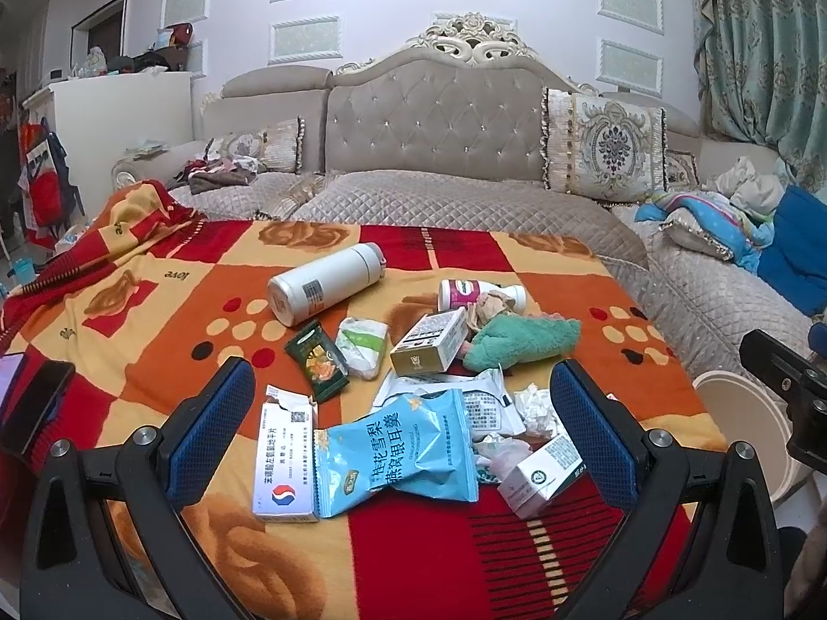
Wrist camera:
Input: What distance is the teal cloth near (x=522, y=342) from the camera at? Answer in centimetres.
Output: Roughly 32.8 cm from the viewpoint.
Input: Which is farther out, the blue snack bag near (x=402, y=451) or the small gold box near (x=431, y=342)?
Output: the small gold box
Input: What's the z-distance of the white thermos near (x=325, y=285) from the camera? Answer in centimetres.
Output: Depth: 42.4 cm.
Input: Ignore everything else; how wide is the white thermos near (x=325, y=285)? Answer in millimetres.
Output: Just about 61 mm.
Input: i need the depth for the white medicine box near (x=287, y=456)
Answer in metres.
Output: 0.234 m.
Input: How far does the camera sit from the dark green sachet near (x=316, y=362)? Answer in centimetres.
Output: Maybe 33.1 cm.
